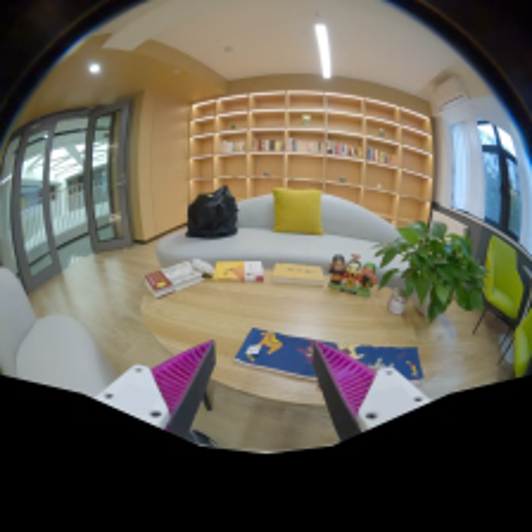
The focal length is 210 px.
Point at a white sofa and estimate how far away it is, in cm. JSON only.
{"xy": [274, 233], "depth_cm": 160.0}
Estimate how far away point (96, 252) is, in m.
2.170
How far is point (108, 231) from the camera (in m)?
2.279
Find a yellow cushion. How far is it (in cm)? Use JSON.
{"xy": [298, 210], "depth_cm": 161.5}
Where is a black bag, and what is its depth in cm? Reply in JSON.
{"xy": [212, 214], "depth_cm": 135.8}
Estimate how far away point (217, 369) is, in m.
0.431
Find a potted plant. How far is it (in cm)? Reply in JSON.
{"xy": [435, 262], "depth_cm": 46.7}
